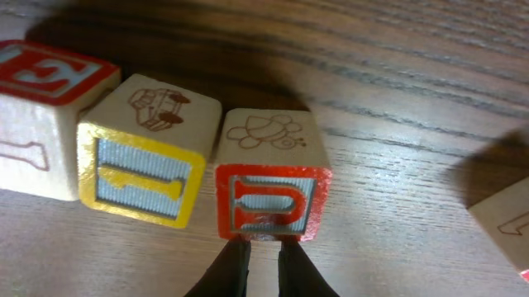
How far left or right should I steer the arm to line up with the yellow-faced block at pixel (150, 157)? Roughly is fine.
3 centimetres left

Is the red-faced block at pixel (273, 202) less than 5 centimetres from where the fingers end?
yes

